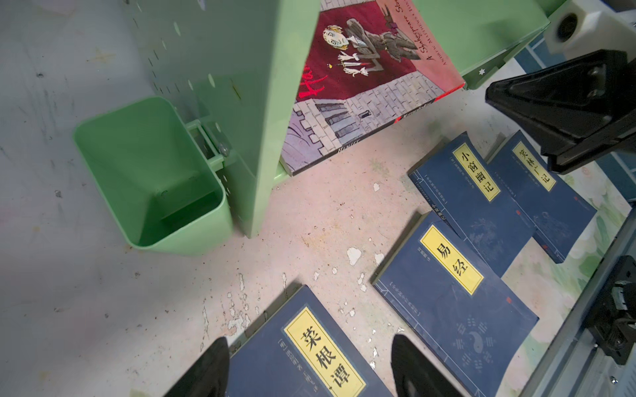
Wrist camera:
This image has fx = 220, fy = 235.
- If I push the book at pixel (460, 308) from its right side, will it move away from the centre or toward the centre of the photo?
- Toward the centre.
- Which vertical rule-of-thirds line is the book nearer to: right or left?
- Right.
